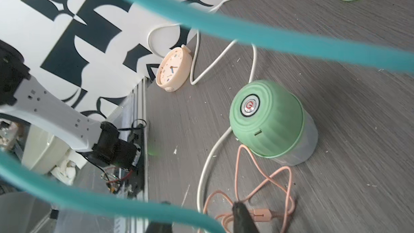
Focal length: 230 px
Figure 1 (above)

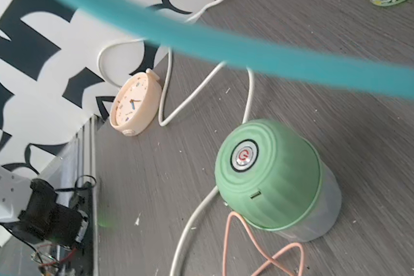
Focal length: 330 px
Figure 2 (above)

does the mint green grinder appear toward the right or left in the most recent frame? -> Right.
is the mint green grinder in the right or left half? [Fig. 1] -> Right.
